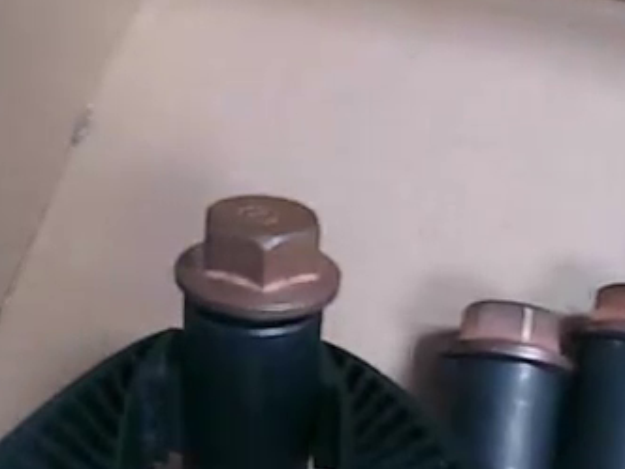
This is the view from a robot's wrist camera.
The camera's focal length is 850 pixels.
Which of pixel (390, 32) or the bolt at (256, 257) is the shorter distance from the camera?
the bolt at (256, 257)
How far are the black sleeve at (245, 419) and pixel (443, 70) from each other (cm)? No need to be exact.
9 cm
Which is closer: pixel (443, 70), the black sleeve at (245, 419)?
the black sleeve at (245, 419)
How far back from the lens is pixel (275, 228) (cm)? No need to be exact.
11 cm
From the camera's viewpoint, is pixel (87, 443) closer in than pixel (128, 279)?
yes
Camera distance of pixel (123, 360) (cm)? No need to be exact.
12 cm
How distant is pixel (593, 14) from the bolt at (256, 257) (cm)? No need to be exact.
11 cm
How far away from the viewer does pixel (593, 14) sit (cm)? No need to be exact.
18 cm
